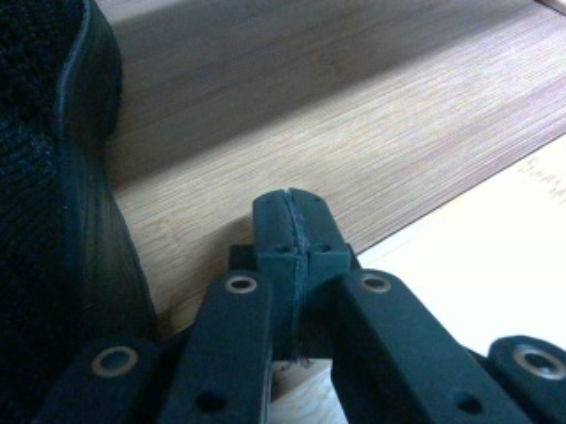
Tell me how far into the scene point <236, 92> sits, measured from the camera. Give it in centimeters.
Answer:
15.3 centimeters.
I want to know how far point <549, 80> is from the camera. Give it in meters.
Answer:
0.161 meters.
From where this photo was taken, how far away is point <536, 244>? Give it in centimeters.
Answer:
12.3 centimeters.
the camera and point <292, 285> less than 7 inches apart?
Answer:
Yep.
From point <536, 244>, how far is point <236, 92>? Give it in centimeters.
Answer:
11.6 centimeters.
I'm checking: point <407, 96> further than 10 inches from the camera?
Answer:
Nope.
